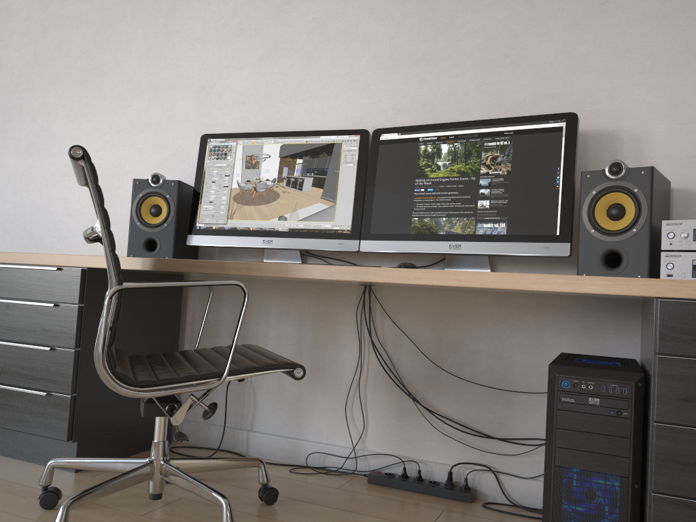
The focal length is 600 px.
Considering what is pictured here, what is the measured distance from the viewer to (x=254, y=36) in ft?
8.45

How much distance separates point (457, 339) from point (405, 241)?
0.40 m

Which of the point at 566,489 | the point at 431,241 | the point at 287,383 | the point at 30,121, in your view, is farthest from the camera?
the point at 30,121

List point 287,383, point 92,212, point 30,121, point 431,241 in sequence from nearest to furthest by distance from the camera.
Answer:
point 431,241 → point 287,383 → point 92,212 → point 30,121

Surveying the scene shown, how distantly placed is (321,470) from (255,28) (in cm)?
183

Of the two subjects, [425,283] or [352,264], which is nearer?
[425,283]

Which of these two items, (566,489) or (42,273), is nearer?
(566,489)

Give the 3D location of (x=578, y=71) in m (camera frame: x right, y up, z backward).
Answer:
(0.78, 0.64, -2.04)

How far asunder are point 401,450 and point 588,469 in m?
0.87

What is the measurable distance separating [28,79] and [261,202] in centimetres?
170

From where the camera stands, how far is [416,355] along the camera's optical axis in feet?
7.19

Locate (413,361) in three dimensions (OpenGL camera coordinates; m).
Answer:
(0.24, -0.37, -2.20)

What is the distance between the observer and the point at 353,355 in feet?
7.52

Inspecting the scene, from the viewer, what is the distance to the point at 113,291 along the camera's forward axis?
142 centimetres

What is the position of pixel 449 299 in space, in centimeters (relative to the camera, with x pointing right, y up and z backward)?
(36, -14, -216)

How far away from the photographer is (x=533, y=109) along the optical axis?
209 centimetres

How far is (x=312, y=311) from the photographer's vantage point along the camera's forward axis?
7.78 feet

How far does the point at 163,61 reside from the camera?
2.77m

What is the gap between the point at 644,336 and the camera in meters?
1.68

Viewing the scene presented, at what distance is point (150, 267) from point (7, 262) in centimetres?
67

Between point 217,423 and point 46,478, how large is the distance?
84 cm

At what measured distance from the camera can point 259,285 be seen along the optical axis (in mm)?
2476
